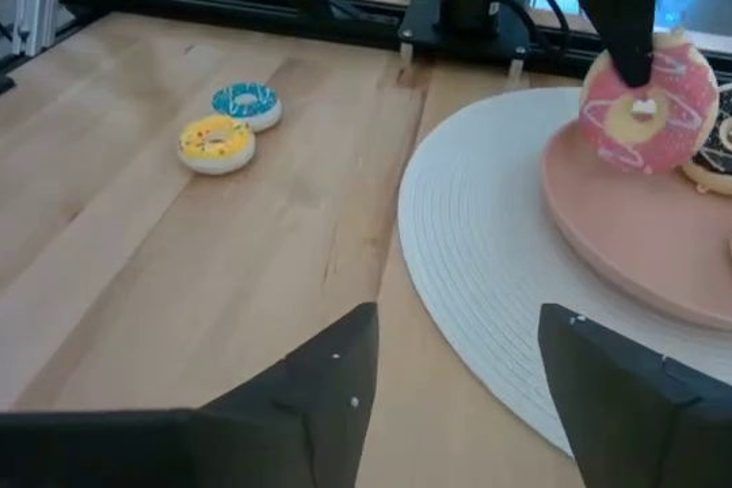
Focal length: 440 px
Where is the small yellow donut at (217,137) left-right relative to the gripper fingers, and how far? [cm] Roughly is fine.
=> 15 cm left
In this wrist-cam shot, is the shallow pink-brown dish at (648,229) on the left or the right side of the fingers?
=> right
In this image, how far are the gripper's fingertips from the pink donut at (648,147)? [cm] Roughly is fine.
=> 23 cm
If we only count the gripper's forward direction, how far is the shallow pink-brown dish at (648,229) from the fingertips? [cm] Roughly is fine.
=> 17 cm
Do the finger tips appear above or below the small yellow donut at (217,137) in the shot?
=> below
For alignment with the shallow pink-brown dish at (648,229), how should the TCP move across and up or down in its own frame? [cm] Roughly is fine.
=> 13 cm right; 3 cm down
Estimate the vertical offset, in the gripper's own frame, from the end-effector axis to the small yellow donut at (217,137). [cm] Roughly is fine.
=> 2 cm up
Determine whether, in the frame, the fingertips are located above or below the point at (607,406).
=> above
